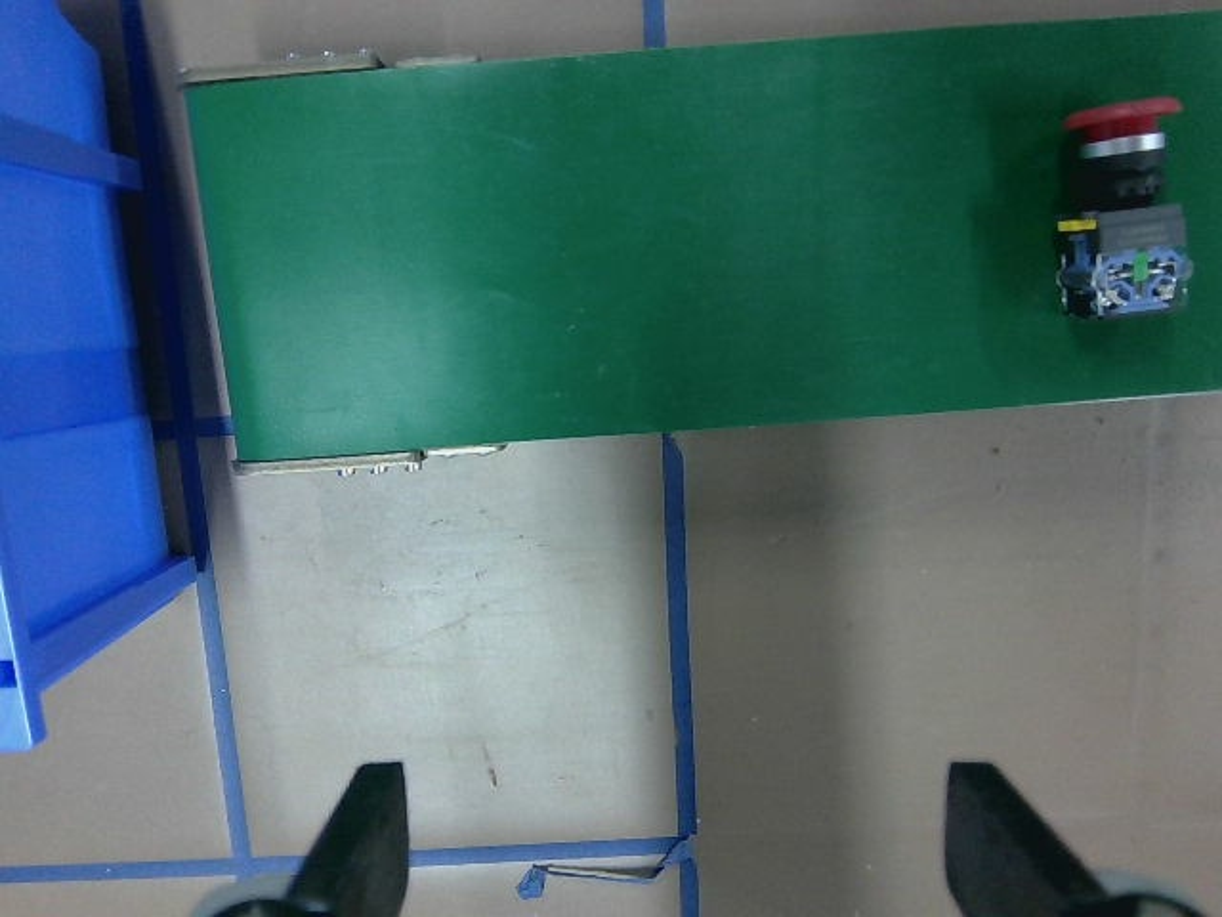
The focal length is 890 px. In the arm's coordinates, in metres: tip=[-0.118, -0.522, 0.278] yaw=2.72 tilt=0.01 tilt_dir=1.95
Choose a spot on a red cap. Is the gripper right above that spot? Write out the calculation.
Red cap: at (1121, 119)
Where the gripper would land: (641, 508)
Offset right in the image ≈ 0.184 m
Offset up in the image ≈ 0.161 m
Image right, in the arm's axes = (cos(yaw), sin(yaw)) = (cos(2.72), sin(2.72)) = (-0.912, 0.409)
Image up, in the arm's axes = (-sin(yaw), cos(yaw)) = (-0.409, -0.912)
Move = offset right × image right + offset up × image up = 0.184 × (-0.912, 0.409) + 0.161 × (-0.409, -0.912) = (-0.234, -0.072) m
Target = tip + move = (-0.118, -0.522) + (-0.234, -0.072) = (-0.352, -0.594) m
Distance to move = √((-0.234)² + (-0.072)²) = 0.245 m
Lined up (within 0.02 m)? 0.245 ≥ 0.02, so no
